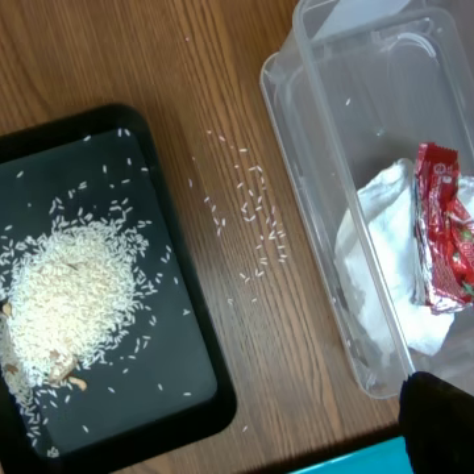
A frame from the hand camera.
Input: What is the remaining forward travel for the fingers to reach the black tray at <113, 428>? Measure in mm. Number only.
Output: 186
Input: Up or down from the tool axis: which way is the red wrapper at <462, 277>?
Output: down
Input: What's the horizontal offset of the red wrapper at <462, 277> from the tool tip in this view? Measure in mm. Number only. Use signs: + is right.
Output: 206
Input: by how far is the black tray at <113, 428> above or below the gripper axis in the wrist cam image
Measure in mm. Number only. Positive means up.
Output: -235
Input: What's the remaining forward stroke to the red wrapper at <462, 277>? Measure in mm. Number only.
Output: 215
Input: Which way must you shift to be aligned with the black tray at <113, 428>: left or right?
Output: left
